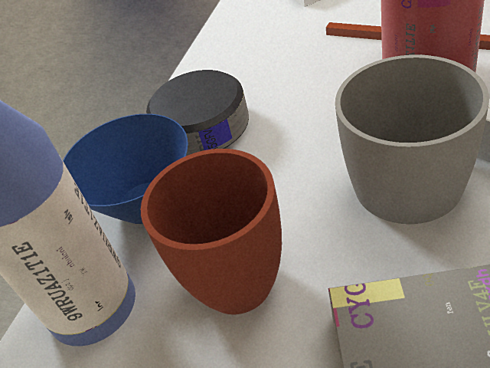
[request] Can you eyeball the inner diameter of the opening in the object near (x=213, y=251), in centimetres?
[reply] approximately 7cm
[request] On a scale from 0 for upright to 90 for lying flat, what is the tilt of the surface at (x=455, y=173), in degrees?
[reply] approximately 5 degrees
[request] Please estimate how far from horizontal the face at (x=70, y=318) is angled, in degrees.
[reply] approximately 90 degrees
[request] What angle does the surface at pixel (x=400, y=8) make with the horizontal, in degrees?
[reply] approximately 90 degrees
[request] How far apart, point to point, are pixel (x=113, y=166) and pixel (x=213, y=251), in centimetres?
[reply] approximately 19cm
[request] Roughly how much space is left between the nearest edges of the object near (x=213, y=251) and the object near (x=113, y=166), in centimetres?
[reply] approximately 3cm
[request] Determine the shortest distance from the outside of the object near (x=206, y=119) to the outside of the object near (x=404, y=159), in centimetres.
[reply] approximately 10cm
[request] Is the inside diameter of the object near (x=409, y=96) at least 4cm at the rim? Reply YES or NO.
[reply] YES
